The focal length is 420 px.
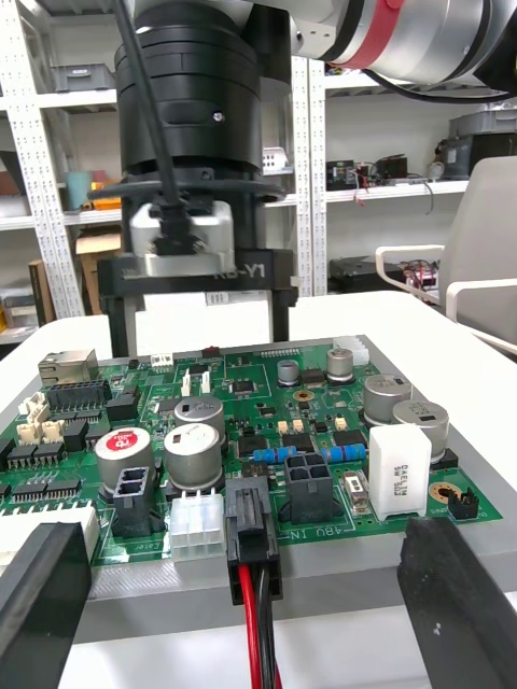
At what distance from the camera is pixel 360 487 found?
129 mm

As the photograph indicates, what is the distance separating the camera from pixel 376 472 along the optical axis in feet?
0.394

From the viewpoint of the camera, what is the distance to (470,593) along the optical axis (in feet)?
0.278

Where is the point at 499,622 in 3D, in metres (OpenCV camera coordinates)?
(0.045, 0.052, 0.078)

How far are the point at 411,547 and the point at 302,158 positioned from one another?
232.3 cm

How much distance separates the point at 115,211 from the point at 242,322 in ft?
5.797

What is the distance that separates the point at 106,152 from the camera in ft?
8.129

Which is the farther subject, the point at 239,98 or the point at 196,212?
the point at 239,98

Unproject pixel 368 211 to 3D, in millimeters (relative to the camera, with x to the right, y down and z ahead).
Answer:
(719, -831, 2661)

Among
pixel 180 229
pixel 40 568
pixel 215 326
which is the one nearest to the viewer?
pixel 40 568

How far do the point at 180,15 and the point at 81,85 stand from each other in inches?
88.32

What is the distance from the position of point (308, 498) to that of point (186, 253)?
0.097m

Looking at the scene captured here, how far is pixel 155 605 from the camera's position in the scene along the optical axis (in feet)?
0.345

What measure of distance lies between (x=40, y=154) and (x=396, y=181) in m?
1.935

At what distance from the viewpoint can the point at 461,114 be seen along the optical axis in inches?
101.76

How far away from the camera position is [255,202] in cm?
23.8

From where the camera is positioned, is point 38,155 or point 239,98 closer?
point 239,98

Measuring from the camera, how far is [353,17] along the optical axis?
263 mm

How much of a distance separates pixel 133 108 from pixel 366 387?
0.640 ft

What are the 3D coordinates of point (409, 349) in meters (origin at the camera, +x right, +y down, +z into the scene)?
(0.215, 0.009, 0.586)

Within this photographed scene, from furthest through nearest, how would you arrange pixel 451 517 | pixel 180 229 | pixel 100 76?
pixel 100 76 > pixel 180 229 > pixel 451 517

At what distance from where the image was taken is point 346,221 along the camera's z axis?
2.673 metres

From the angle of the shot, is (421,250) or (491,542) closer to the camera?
(491,542)
